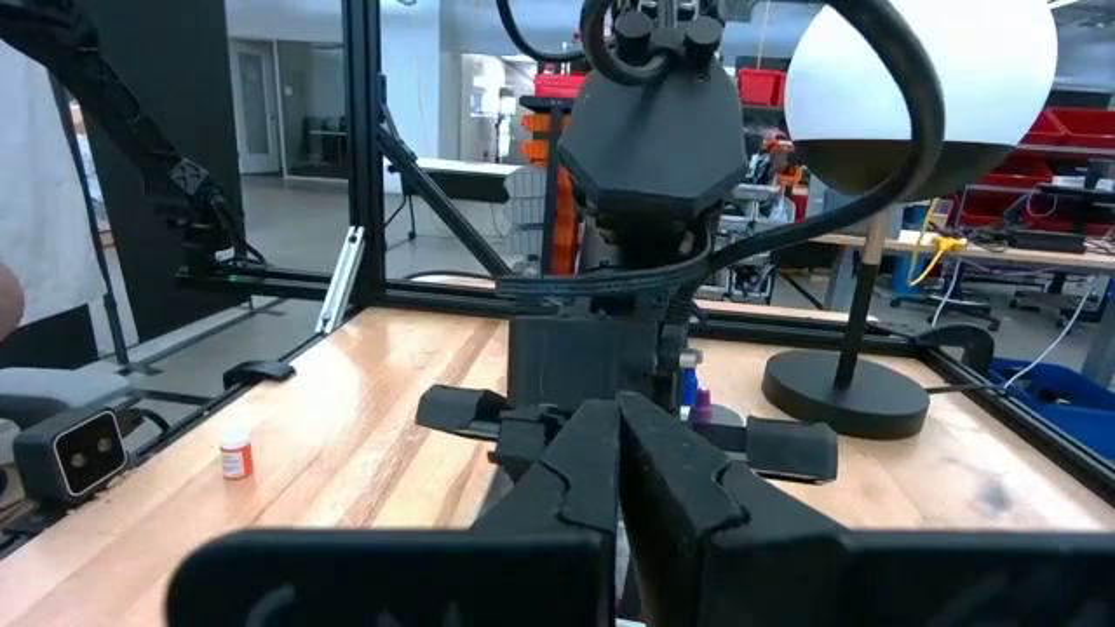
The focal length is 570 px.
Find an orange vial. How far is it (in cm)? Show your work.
Position in the image: (234, 436)
Edge pixels: (236, 427), (236, 478)
Apparent size = 478 - 427 = 51 px
Physical size ≈ 3.6 cm
Depth = focal length * physical size / apparent size = 570 * 3.6 / 51 = 40.2 cm
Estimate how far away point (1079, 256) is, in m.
2.147
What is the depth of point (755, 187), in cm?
216.7
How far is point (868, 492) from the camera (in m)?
0.431
